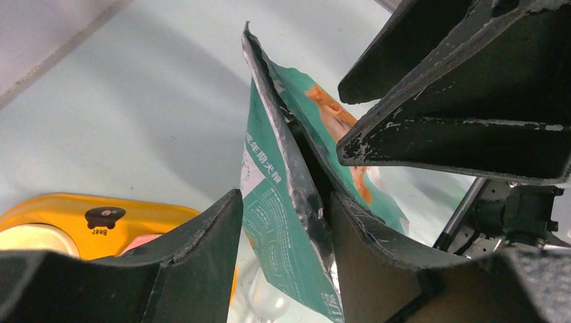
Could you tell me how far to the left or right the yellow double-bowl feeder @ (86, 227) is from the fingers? 11.2 in left
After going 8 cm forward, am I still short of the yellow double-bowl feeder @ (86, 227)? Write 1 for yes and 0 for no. 1
